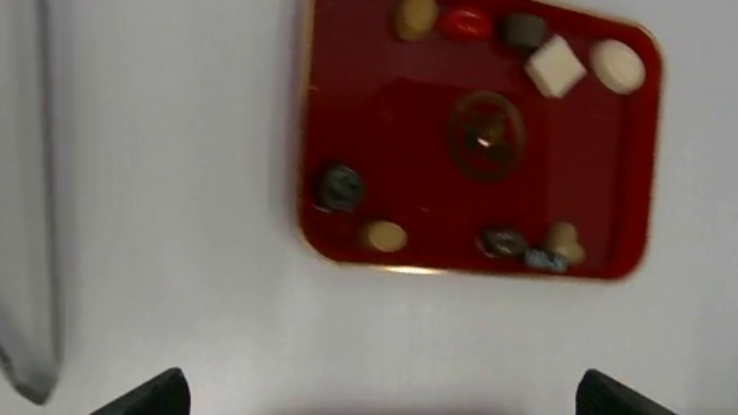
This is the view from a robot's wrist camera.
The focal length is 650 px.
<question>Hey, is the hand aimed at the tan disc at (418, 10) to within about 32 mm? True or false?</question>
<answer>false</answer>
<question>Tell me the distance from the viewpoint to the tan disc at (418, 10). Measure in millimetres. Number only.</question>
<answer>365</answer>
